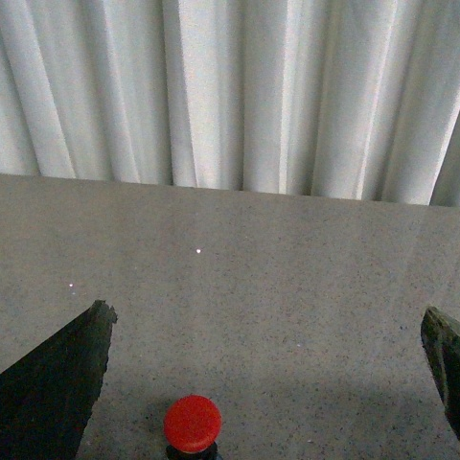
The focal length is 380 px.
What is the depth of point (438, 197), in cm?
68.7
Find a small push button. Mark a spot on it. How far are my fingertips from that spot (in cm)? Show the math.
Where the fingertips would meet: pixel (262, 316), depth ≈ 10.2 cm
Small push button: pixel (192, 423), depth ≈ 24.8 cm
Ahead = object depth − fingertip depth = 24.8 − 10.2 = 14.6 cm
Right of the fingertips ≈ -3.3 cm
Down from the fingertips ≈ 10.1 cm
Straight-line distance = √(ahead² + right² + down²) = √(14.6² + (-3.3)² + 10.1²) = 18.1 cm
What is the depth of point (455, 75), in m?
0.54
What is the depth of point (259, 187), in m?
0.70
